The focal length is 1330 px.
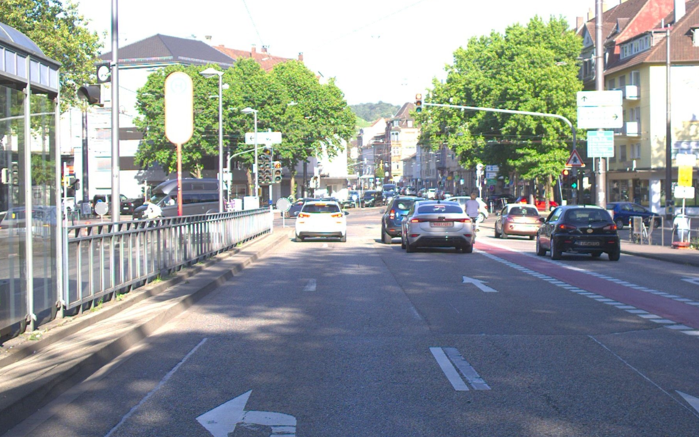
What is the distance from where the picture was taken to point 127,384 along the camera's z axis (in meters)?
11.1

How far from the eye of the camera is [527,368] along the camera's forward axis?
1221 centimetres

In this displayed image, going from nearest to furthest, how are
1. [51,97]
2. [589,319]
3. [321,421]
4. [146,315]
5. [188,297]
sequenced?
[321,421], [51,97], [146,315], [589,319], [188,297]

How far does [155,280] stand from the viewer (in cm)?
1935

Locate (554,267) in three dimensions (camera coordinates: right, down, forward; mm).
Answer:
(4709, 1123, 30733)

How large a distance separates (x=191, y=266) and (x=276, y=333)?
8793 millimetres

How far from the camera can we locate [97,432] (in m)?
8.76

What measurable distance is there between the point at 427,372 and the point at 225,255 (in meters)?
19.6

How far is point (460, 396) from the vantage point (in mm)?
10400

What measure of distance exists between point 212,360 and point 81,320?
196 cm

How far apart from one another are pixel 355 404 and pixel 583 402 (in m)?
1.74

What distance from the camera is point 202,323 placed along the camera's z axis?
16.5 m

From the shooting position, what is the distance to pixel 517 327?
16.2 m

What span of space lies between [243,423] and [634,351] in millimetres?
5791

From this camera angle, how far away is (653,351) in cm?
1366

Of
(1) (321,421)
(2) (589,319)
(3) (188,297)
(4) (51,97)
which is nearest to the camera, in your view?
(1) (321,421)

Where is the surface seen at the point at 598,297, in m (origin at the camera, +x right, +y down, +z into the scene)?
(3.99, 1.25, 21.38)

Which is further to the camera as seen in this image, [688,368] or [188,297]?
[188,297]

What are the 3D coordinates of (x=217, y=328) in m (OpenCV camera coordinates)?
(-1.57, 1.30, 15.85)

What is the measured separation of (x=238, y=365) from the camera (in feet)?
40.5

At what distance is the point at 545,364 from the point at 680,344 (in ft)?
8.30

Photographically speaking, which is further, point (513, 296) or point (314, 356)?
point (513, 296)

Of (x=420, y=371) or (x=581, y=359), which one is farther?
(x=581, y=359)
